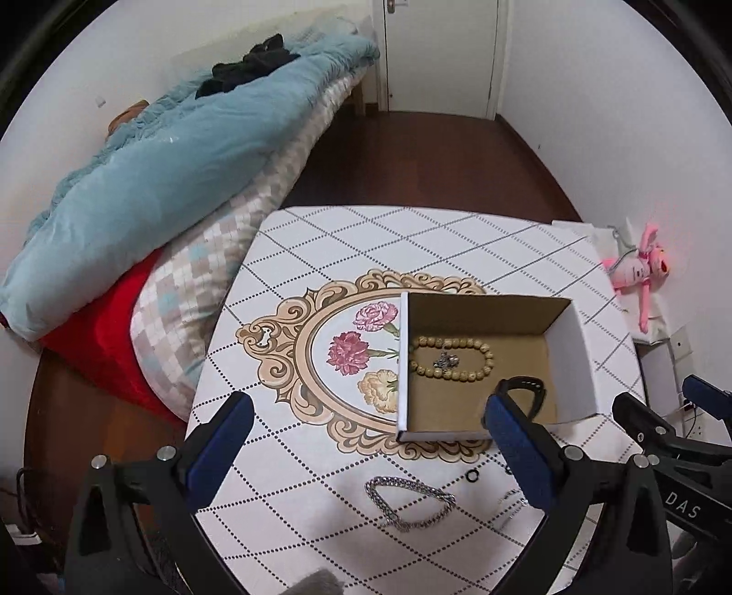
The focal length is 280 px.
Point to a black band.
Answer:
(525, 381)

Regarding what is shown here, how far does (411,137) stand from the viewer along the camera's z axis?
1455 mm

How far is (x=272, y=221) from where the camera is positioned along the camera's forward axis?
40.6 centimetres

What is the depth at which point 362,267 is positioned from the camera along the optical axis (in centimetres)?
34.4

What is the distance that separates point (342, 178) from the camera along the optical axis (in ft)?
3.994

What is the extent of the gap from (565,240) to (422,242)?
9.71 inches

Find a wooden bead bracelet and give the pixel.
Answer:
(485,366)

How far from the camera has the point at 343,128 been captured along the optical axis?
1575 millimetres

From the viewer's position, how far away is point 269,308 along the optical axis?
0.319m

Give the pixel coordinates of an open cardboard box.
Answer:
(571, 361)

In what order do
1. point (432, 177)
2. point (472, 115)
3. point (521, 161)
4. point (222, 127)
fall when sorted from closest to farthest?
point (222, 127), point (432, 177), point (521, 161), point (472, 115)

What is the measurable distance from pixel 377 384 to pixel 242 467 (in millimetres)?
159

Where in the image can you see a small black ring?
(471, 476)

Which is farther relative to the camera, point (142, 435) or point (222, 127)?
point (142, 435)

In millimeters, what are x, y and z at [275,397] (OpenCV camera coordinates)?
(-94, 87, 262)

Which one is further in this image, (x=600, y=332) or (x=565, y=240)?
(x=565, y=240)

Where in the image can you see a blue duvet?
[160, 183]

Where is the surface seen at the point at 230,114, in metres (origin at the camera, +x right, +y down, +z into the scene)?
(-0.251, -0.358, 0.373)

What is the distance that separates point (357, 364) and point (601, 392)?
0.957 ft

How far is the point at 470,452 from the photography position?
8.81 inches

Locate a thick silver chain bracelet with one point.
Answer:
(402,481)

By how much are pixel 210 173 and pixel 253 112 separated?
0.594 feet

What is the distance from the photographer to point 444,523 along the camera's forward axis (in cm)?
18.9
